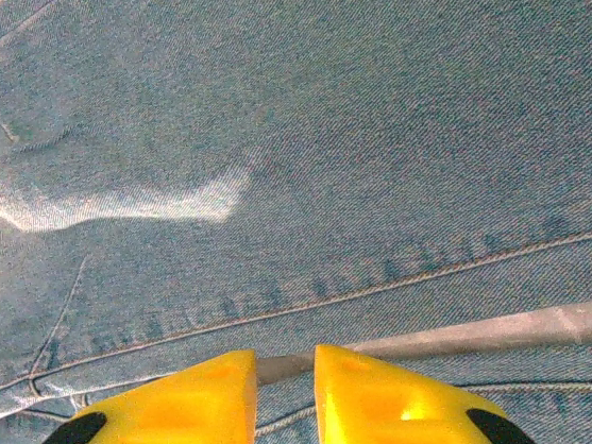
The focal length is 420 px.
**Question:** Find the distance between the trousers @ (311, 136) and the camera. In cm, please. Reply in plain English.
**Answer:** In camera coordinates, the trousers @ (311, 136) has a depth of 16.5 cm.

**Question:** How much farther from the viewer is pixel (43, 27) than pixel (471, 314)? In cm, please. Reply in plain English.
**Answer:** The range offset of pixel (43, 27) beyond pixel (471, 314) is 5.1 cm.

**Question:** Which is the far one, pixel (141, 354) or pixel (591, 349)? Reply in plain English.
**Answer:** Of pixel (141, 354) and pixel (591, 349), the camera is farther from pixel (141, 354).

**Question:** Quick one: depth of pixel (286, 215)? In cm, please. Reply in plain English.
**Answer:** Pixel (286, 215) appears at a camera distance of 17.5 cm.

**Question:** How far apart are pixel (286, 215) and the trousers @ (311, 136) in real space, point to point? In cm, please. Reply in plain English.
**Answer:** From pixel (286, 215) to the trousers @ (311, 136) it is 3.4 cm.

